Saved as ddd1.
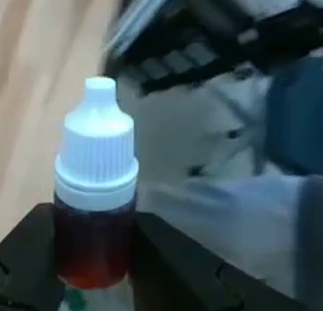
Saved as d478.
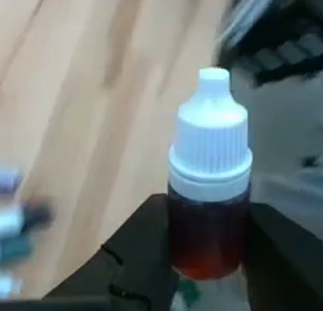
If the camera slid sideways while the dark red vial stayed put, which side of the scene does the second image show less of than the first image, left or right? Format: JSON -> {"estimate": "right"}
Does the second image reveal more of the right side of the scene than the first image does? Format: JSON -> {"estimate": "no"}
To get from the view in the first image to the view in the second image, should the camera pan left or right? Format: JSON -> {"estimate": "left"}
